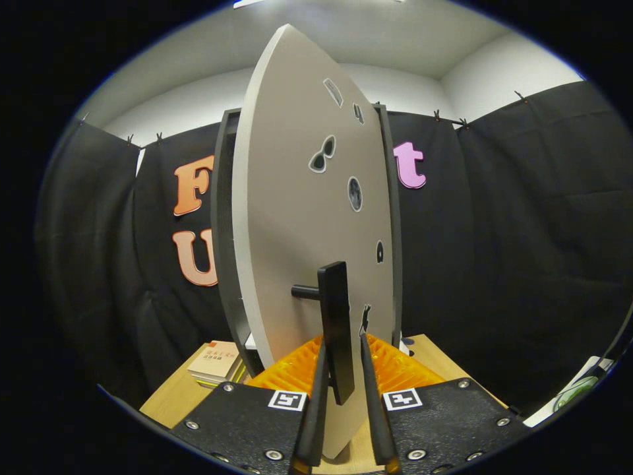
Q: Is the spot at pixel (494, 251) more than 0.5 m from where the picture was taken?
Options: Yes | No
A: Yes
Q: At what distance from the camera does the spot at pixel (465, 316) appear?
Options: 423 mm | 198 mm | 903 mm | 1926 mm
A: 903 mm
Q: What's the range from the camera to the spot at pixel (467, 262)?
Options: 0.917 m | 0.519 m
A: 0.917 m
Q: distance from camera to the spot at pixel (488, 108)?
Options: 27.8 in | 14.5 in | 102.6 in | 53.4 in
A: 27.8 in
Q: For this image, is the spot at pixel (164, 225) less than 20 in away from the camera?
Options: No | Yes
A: No
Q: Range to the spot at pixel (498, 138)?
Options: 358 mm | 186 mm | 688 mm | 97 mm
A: 688 mm
